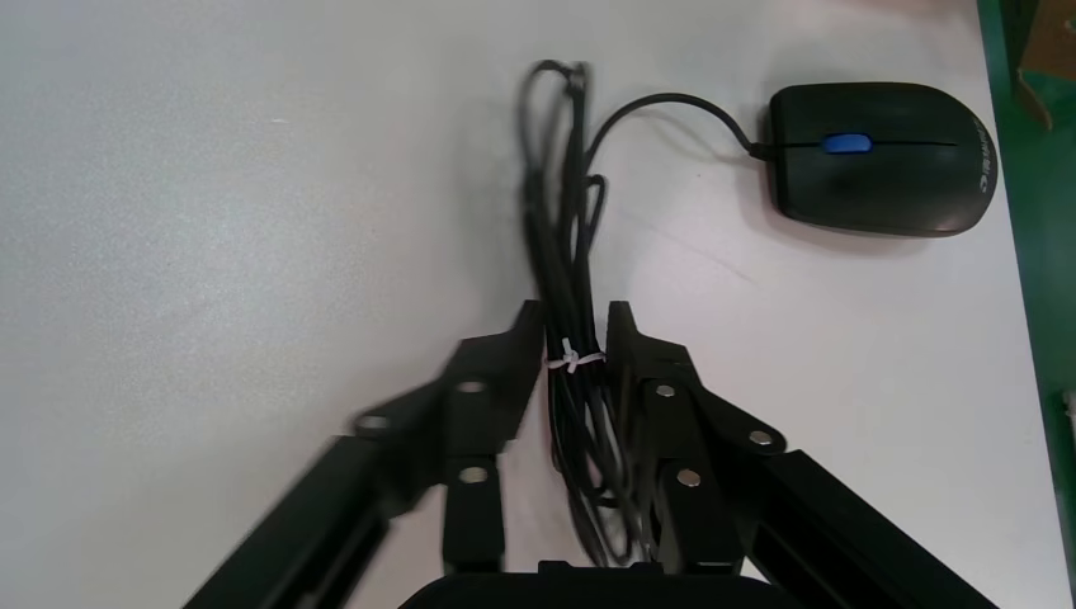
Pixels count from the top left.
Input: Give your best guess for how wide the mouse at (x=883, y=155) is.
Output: The mouse at (x=883, y=155) is approximately 5.8 centimetres in width.
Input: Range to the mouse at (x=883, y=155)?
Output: The distance between the lens and the mouse at (x=883, y=155) is 20.9 centimetres.
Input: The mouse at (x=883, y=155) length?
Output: The estimated length of the mouse at (x=883, y=155) is 8.9 centimetres.
